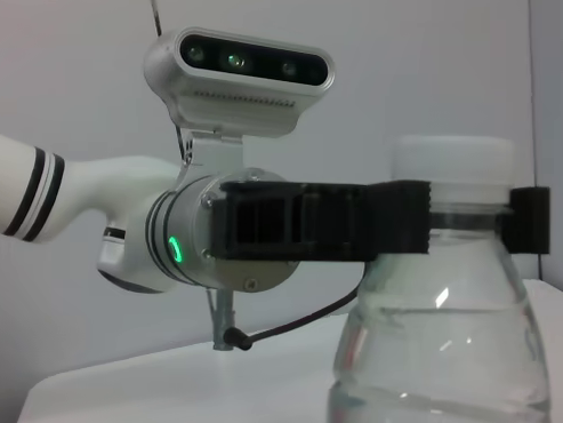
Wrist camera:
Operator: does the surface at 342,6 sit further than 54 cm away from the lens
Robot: Yes.
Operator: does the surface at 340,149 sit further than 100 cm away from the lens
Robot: No.
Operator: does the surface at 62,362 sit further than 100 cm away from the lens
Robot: No.
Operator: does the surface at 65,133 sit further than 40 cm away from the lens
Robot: Yes.
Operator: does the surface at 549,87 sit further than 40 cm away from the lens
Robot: Yes.
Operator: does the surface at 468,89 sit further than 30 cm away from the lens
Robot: Yes.
